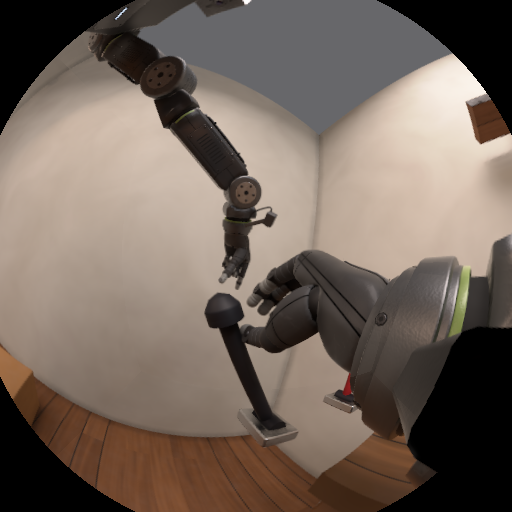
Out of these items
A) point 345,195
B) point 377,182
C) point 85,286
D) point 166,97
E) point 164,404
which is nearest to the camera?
point 166,97

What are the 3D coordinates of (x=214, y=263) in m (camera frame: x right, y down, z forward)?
(-0.161, 0.029, 0.647)

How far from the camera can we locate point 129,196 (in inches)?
20.16

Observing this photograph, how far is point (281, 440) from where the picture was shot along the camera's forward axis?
9.3 centimetres

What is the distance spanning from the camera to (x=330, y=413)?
401mm

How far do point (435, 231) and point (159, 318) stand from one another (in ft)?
3.309

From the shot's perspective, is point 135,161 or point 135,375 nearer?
point 135,375

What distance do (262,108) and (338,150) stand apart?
0.688 m

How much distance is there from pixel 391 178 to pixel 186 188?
0.925 m

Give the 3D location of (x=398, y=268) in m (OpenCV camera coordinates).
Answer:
(0.499, 0.044, 0.450)

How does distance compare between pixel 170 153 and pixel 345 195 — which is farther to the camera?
pixel 345 195

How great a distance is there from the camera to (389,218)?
1.757 ft

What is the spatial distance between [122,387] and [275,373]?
26.88 inches

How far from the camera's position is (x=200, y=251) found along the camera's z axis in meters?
0.627

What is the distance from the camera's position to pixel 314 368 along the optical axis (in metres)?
0.583

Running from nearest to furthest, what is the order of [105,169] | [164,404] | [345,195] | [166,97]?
1. [166,97]
2. [164,404]
3. [105,169]
4. [345,195]

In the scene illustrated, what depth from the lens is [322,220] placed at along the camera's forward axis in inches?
36.39

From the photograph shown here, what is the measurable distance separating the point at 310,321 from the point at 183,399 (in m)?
0.743

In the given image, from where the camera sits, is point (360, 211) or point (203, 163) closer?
point (203, 163)

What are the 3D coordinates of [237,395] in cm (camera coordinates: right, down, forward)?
(-8.2, 61.7, 57.4)

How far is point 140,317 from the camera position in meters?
0.474

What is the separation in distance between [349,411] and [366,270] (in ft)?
0.839

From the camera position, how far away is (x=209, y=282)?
624 millimetres
